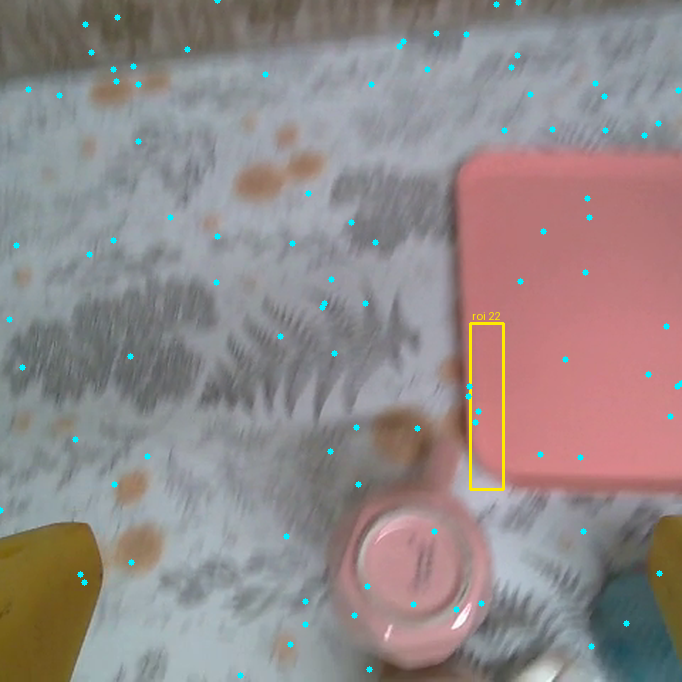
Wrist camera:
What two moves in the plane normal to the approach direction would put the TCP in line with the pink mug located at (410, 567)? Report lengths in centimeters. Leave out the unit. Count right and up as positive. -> +1.7, -10.8
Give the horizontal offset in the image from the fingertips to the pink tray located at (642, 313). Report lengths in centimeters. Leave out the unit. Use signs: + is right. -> +19.6
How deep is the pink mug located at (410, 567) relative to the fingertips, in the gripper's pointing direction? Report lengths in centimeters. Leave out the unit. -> 9.2
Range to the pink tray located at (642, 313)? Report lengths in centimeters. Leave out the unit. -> 39.1
